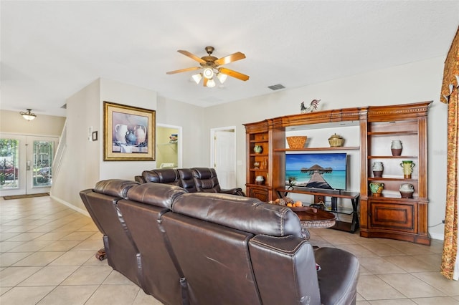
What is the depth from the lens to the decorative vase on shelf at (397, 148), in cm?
354.9
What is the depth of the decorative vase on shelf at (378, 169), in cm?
371.7
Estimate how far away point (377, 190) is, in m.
3.64
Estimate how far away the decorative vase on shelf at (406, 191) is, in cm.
339.6
